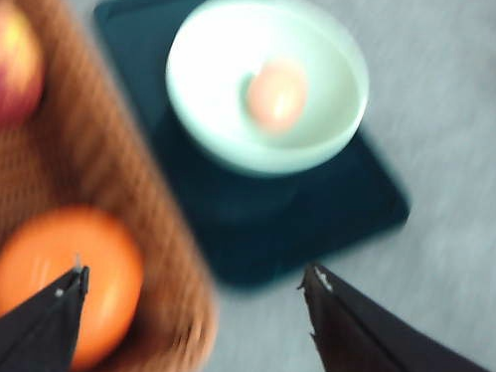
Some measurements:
1. Is the egg near (277,93) small enough across to fit a 7 cm opening? Answer in JSON.
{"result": true}
2. Which of the orange or the green bowl is the shorter distance from the camera? Answer in JSON.
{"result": "orange"}
3. Estimate depth: the egg near (277,93). (in cm) Answer in JSON.
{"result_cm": 35.6}
